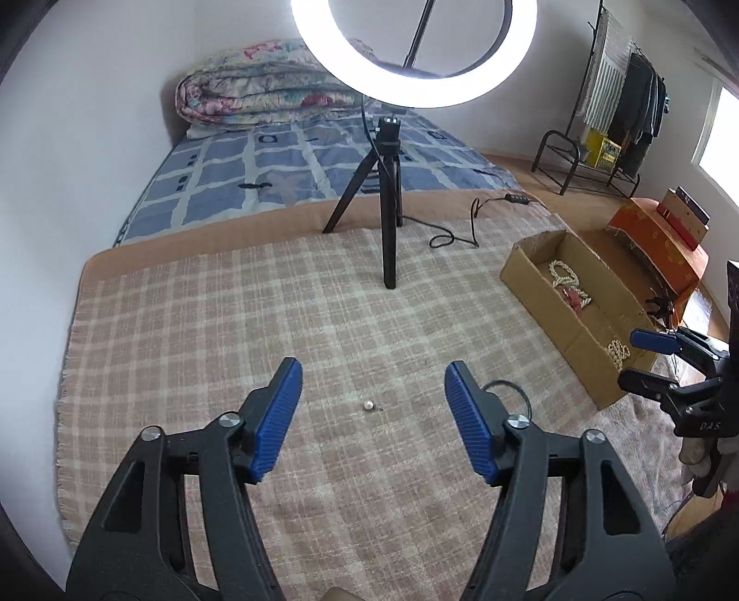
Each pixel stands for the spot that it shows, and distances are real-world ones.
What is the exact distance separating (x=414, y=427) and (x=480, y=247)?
1.019 feet

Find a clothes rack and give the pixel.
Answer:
(609, 115)

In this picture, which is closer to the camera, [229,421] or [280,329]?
[229,421]

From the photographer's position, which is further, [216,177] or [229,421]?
[216,177]

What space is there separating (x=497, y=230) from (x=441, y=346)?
0.285 metres

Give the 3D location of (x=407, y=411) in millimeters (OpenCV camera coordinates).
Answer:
(35, 115, 254)

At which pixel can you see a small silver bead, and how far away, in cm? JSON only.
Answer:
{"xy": [369, 406], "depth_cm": 25.1}

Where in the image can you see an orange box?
[665, 249]

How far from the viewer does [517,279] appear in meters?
0.357

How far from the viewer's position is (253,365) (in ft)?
0.873

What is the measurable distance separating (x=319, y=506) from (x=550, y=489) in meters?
0.230

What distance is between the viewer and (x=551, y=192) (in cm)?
151.6

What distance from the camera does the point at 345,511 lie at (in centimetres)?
18.5

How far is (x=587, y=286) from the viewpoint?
38.8 centimetres

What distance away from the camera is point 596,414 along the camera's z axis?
0.821 feet

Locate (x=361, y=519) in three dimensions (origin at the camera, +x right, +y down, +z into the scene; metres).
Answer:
(-0.007, 0.190, 0.181)

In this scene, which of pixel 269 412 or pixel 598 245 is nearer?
pixel 269 412

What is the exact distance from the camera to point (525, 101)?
4.841 feet

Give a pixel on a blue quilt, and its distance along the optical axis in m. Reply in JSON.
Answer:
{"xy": [276, 170], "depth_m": 0.570}

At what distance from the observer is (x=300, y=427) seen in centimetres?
23.1

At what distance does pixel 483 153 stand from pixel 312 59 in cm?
149.1
